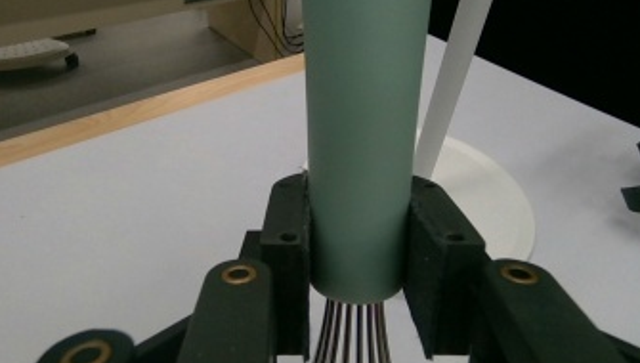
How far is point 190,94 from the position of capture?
518mm

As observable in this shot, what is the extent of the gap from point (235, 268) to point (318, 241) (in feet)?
0.09

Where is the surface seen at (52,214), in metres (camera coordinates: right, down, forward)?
(-0.220, 0.028, 0.333)

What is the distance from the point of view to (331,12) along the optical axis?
2.91 inches

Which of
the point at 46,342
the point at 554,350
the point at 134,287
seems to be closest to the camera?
the point at 554,350

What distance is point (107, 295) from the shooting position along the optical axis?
28.4 centimetres

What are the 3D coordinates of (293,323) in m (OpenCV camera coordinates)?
(-0.005, 0.027, 0.079)

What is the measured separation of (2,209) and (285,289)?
36.3 centimetres

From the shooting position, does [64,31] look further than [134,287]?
Yes

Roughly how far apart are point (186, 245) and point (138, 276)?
4.1cm

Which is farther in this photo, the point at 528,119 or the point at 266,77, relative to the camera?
the point at 266,77

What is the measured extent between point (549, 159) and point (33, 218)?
1.610 ft

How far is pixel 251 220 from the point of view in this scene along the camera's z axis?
1.136ft

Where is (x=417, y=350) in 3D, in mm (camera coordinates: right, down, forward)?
(64, 112, 273)

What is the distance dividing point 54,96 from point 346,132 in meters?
1.81

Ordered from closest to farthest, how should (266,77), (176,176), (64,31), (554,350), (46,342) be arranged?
(554,350), (46,342), (176,176), (266,77), (64,31)

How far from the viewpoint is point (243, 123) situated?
17.67 inches

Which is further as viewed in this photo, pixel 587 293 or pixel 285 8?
pixel 285 8

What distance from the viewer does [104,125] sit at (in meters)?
0.46

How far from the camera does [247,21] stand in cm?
179.4

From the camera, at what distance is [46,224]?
0.33m

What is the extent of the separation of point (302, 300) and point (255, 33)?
6.089 ft

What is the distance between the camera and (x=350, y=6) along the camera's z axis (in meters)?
0.07
